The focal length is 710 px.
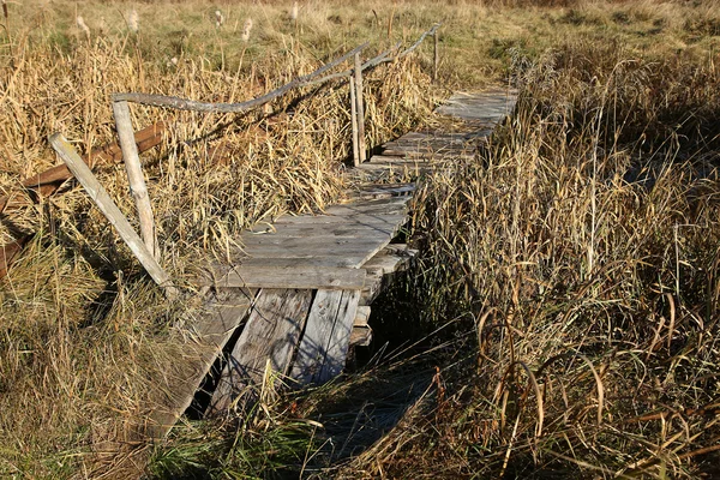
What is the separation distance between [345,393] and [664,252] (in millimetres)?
2075

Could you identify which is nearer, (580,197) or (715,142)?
(580,197)

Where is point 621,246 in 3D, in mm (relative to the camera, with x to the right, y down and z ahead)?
(1526, 39, 4141)

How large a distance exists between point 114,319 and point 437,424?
1.68 m

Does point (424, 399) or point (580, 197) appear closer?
point (424, 399)

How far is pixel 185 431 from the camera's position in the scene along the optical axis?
3.06 meters

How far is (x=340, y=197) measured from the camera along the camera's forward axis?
5504 millimetres

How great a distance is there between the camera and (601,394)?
6.99 ft

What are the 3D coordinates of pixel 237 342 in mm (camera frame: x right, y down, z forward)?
(-629, 525, 3623)

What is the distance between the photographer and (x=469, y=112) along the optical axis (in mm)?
8562

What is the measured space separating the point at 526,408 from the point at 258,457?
42.4 inches

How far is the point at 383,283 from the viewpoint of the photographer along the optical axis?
439 cm

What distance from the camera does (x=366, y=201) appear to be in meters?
5.45

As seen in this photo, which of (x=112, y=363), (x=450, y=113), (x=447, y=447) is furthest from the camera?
(x=450, y=113)

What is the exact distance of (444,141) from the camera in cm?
715

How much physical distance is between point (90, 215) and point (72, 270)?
2.32 ft

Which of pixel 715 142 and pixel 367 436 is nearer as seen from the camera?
pixel 367 436

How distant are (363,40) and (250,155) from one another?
289 inches

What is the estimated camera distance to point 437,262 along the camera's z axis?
14.8ft

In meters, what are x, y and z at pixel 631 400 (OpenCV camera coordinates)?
(1.08, 0.63, 2.80)

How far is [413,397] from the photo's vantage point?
310 cm

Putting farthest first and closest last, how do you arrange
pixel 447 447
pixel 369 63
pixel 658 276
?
pixel 369 63 > pixel 658 276 > pixel 447 447

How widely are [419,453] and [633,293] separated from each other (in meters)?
1.79
